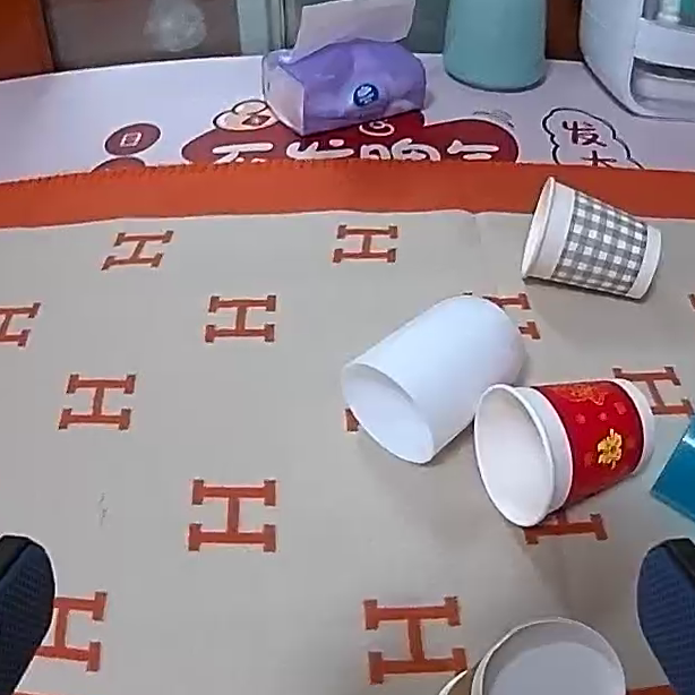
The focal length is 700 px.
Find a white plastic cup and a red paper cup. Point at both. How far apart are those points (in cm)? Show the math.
White plastic cup: pixel (412, 389), depth ~ 34.0 cm
Red paper cup: pixel (551, 446), depth ~ 30.4 cm
Difference across the image ~ 6.5 cm
Depth difference = 34.0 - 30.4 = 3.6 cm
Total distance = sqrt(difference across the image**2 + depth difference**2) = sqrt(6.5**2 + 3.6**2) = 7.4 cm
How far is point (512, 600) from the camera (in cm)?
31.7
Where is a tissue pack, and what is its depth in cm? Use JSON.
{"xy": [350, 83], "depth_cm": 61.1}
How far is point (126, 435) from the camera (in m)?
0.389
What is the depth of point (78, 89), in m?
0.730
